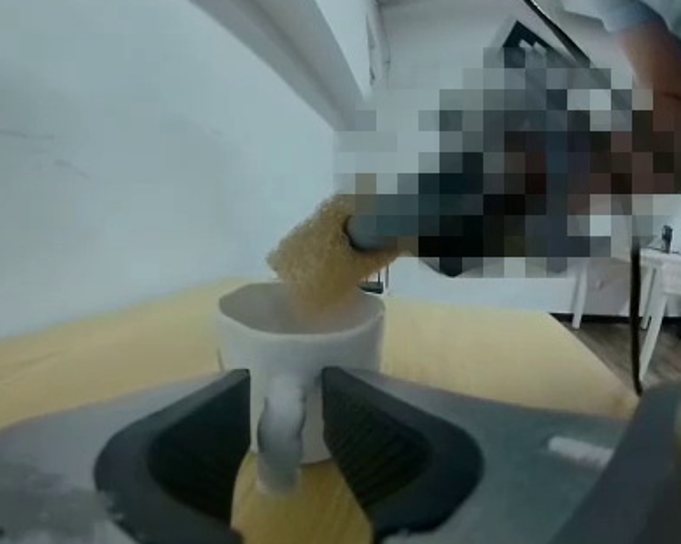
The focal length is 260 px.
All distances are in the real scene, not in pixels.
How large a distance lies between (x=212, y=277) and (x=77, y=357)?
0.358 m

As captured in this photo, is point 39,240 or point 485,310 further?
point 485,310

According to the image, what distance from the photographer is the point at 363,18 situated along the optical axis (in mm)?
1111

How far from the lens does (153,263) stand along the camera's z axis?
377 mm

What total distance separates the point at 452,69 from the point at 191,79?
2.416 meters

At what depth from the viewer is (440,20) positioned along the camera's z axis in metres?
1.763

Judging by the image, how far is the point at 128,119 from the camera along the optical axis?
0.269 m

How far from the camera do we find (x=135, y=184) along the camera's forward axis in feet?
1.024

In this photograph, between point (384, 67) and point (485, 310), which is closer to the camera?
point (485, 310)

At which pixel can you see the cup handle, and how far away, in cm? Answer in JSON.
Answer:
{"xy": [275, 427], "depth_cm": 9.5}

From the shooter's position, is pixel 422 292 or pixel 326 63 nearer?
pixel 326 63

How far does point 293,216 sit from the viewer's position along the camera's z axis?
2.996ft

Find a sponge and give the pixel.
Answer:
(315, 254)

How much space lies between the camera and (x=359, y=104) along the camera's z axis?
1237 millimetres

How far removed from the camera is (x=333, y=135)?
49.57 inches

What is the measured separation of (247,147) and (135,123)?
32.1cm

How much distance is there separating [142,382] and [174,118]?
427mm

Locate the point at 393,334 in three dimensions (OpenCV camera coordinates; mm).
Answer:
(68, 80, 345)

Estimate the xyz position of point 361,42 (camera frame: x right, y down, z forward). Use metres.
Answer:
(0.168, -1.145, 1.064)
